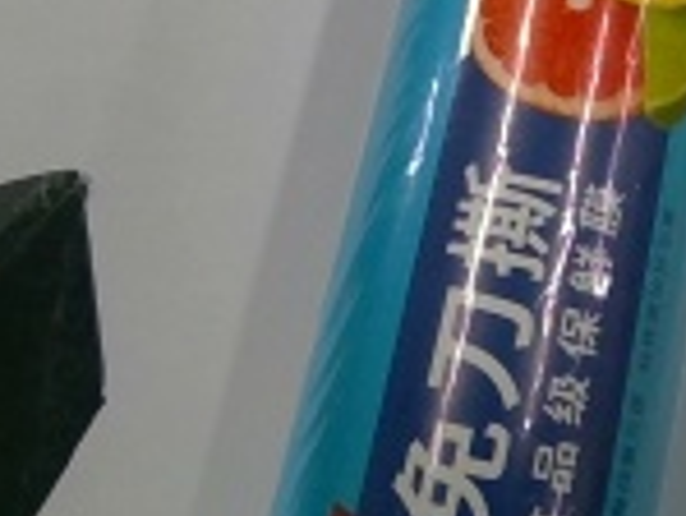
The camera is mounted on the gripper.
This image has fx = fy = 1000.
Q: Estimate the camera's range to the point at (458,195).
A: Roughly 14.2cm from the viewpoint.
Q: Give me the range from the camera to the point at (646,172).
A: Around 14.0cm.
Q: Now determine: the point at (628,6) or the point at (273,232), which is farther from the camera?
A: It would be the point at (273,232).
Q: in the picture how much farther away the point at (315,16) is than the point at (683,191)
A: It's 6.9cm deeper.
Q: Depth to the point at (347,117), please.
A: The depth is 20.7cm.
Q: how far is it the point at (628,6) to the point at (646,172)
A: Estimated: 2.5cm.
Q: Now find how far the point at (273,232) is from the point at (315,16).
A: Estimated: 4.8cm.
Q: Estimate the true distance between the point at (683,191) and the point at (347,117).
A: Around 8.3cm.
